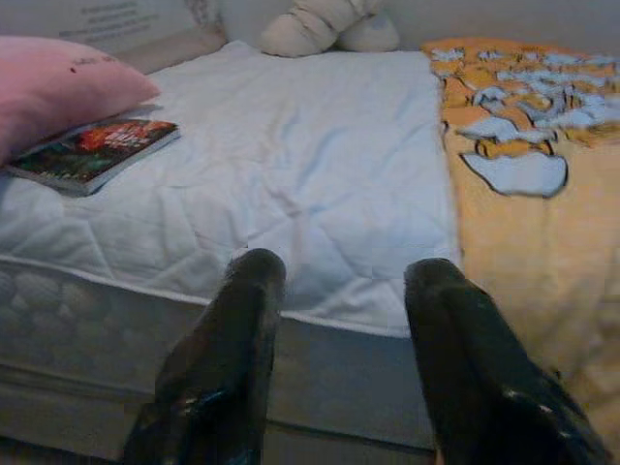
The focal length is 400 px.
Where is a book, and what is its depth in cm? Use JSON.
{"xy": [74, 164], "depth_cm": 55.2}
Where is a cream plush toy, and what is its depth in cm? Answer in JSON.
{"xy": [334, 21], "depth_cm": 130.0}
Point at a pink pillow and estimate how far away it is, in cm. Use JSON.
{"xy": [59, 84], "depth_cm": 61.3}
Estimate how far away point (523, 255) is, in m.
0.417
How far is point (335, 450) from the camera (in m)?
0.567
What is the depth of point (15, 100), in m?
0.554
